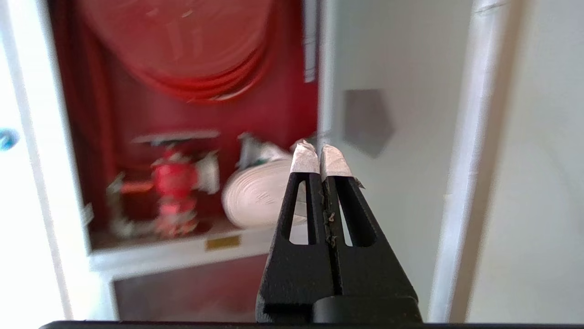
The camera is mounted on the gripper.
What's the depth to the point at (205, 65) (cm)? 69.8 cm, roughly.
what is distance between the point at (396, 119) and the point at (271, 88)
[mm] I get 531 mm.
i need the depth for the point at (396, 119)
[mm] Approximately 420 mm.
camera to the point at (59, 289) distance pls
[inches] That's 35.0 in.
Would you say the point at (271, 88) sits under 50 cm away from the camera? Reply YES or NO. NO
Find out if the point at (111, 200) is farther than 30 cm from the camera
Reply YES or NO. YES
